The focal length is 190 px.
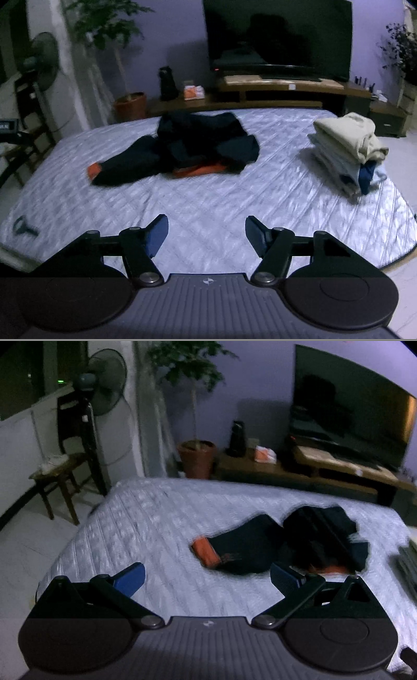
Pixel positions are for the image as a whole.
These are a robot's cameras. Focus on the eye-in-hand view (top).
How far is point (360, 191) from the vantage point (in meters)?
0.334

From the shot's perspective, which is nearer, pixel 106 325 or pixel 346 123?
pixel 106 325

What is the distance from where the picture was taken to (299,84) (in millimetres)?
1050

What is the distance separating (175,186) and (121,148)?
299 millimetres

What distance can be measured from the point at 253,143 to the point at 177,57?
4.016 ft

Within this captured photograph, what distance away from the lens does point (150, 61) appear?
1.314 meters

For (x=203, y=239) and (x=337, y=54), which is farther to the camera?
(x=337, y=54)

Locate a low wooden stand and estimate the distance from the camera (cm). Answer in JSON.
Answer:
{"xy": [261, 94], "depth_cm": 113.4}

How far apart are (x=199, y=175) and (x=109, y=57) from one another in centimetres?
140.7

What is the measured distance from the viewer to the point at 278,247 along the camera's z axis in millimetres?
76

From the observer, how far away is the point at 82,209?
1.406ft

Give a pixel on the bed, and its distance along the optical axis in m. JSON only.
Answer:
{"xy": [209, 203], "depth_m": 0.402}

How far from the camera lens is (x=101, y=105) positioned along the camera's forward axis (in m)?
1.220

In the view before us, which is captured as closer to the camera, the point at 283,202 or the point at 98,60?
the point at 283,202

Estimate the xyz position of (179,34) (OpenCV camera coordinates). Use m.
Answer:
(-0.201, -1.056, 1.185)

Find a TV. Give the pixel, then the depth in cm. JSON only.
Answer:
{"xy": [279, 36], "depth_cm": 98.2}

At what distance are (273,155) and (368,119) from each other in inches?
11.53

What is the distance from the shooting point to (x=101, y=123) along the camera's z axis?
1287mm

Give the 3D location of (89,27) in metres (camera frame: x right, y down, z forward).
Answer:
(-0.668, -0.844, 0.725)

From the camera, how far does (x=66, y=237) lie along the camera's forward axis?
0.362m
